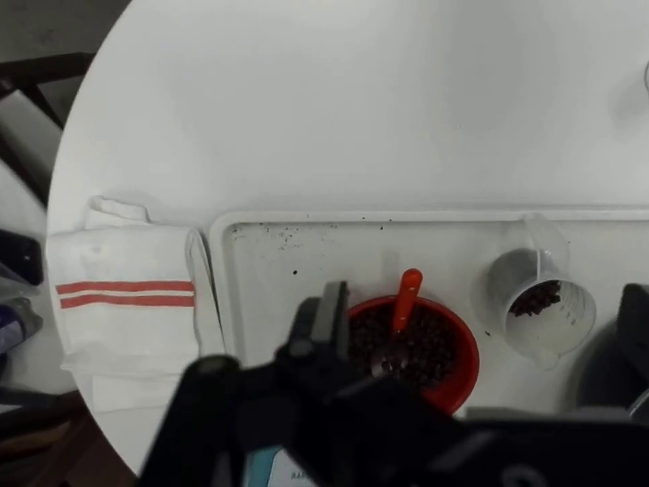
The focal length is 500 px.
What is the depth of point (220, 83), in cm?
43.8
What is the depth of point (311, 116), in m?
0.451
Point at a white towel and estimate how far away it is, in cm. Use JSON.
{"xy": [136, 305], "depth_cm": 46.3}
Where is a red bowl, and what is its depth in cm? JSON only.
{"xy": [449, 394], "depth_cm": 51.4}
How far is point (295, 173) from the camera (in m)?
0.469
